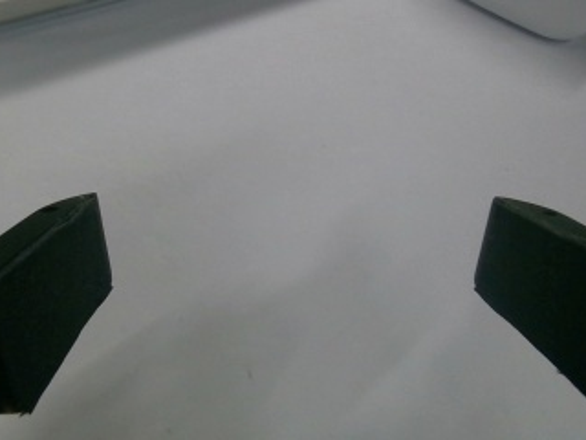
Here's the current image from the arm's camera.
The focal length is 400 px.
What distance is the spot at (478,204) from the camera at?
Close to 0.187 metres.
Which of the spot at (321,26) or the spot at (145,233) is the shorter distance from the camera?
It's the spot at (145,233).
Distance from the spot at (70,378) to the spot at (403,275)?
Just about 0.120 metres.
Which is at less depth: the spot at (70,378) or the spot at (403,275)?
The spot at (70,378), by the look of it.
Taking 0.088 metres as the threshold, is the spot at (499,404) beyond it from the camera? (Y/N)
Y.
